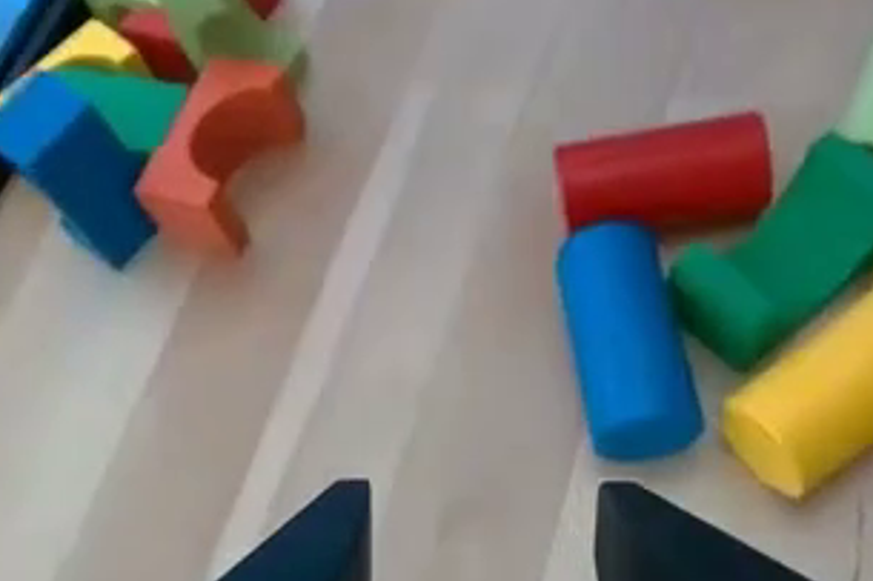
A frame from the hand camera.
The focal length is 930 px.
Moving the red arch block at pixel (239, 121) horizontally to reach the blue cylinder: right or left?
right
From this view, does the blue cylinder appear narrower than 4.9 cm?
yes
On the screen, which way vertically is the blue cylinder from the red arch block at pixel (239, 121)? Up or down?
down
